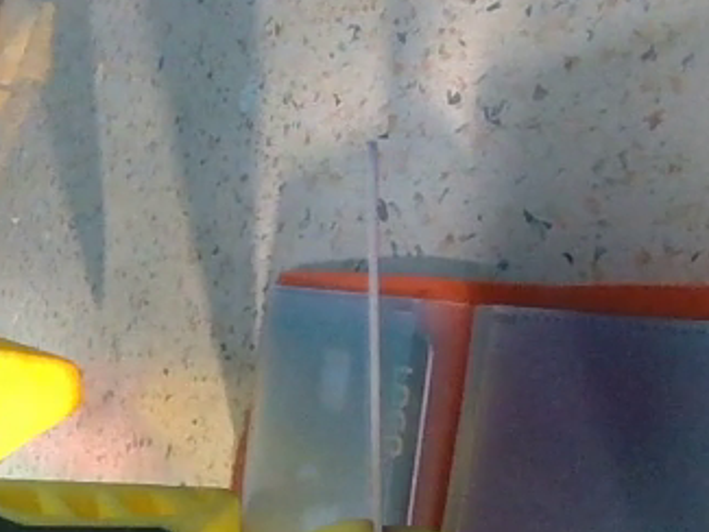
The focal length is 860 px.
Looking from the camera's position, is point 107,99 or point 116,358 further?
point 107,99

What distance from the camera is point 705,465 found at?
0.340ft

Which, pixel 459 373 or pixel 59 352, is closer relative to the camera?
pixel 459 373

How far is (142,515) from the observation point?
0.492 ft

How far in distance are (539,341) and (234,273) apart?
0.10m

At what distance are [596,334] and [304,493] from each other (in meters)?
0.07

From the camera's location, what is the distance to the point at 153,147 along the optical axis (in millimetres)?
268

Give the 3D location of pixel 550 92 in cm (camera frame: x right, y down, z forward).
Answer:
(3.2, -2.9, 14.0)

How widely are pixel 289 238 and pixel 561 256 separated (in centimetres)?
7.9

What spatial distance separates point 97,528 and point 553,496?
0.238 ft

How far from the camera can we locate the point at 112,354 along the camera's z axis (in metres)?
0.27

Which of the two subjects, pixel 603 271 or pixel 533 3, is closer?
pixel 603 271

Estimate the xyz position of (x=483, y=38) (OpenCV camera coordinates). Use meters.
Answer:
(0.024, -0.042, 0.155)

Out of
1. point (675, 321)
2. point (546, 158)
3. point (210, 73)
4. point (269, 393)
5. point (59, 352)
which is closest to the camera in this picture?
point (675, 321)

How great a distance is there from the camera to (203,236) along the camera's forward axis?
0.23 metres

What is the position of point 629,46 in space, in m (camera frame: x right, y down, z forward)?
(0.042, -0.033, 0.128)

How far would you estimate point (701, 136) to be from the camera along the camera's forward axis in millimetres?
116

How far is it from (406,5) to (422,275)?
5.9 centimetres

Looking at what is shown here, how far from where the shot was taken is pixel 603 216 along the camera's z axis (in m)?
0.13

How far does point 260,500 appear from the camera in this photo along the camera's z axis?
0.559ft

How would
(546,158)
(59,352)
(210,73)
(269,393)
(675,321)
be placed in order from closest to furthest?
(675,321) → (546,158) → (269,393) → (210,73) → (59,352)

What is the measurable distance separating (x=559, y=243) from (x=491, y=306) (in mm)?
15

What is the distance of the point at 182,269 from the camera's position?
236 millimetres
